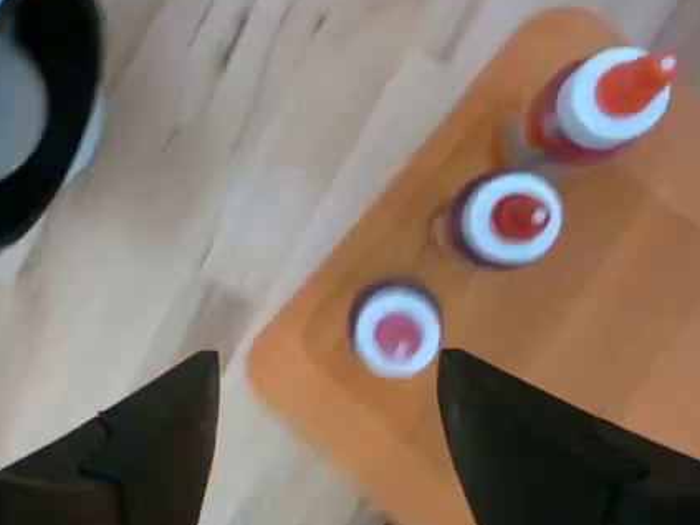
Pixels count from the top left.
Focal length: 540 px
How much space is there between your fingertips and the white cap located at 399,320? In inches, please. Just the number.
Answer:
2.5
